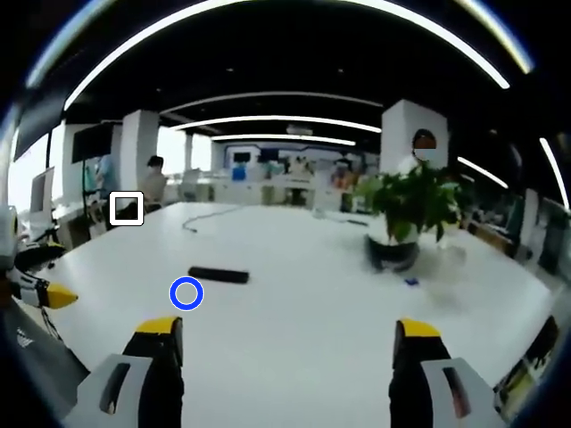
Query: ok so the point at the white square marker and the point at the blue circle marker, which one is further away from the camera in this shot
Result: The point at the white square marker
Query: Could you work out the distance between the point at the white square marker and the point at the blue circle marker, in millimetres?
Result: 2082 millimeters
